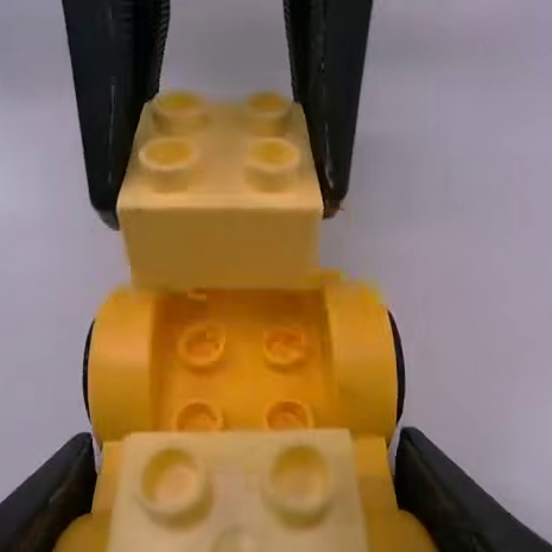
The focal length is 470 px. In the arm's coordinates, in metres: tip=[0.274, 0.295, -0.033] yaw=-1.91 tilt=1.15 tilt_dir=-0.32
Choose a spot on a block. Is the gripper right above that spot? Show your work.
Block: pixel (216, 501)
Going straight down, the gripper lands at: (249, 461)
Gap right in the picture ≈ -0.003 m
Gap up in the picture ≈ -0.017 m
Picture right, in the arm's axes = (cos(yaw), sin(yaw)) = (cos(-1.91), sin(-1.91)) = (-0.333, -0.943)
Picture up, in the arm's axes = (-sin(yaw), cos(yaw)) = (0.943, -0.333)
Move = gap right × picture right + gap up × picture up = -0.003 × (-0.333, -0.943) + (-0.017) × (0.943, -0.333) = (-0.015, 0.008) m
New position = tip + move = (0.274, 0.295) + (-0.015, 0.008) = (0.259, 0.303) m
Distance to move = √((-0.015)² + 0.008²) = 0.017 m
Lined up (within 0.02 m)? 0.017 < 0.02, so yes
